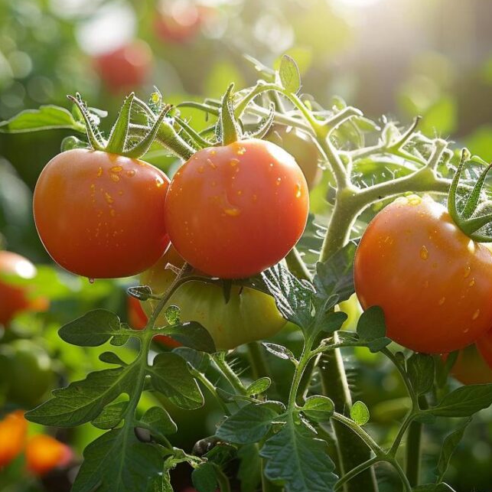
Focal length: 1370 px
How far is the ripe red tomato located at <428, 277> from me, looking through this camera? (in cm) Use a full sentence.
The ripe red tomato located at <428, 277> lies at roughly 58.4 cm from the camera.
Please compute the straight-line distance between the tomato leaf located at <116, 484> and the green unripe tomato located at <213, 307>. (in cm) Use a full sentence.
The tomato leaf located at <116, 484> and the green unripe tomato located at <213, 307> are 9.5 cm apart.
camera to the tomato leaf located at <116, 484> distance pls
(in cm) Use a full sentence.
From where the picture was taken, the tomato leaf located at <116, 484> is about 56.2 cm away.
How far is the ripe red tomato located at <428, 277> from the spot at pixel <255, 171>? (in cm) Use a full sentence.
Taking depth into account, the ripe red tomato located at <428, 277> and the spot at pixel <255, 171> are 8.6 cm apart.
the depth at the green unripe tomato located at <213, 307>? (in cm) Use a full sentence.
The green unripe tomato located at <213, 307> has a depth from the camera of 61.4 cm.
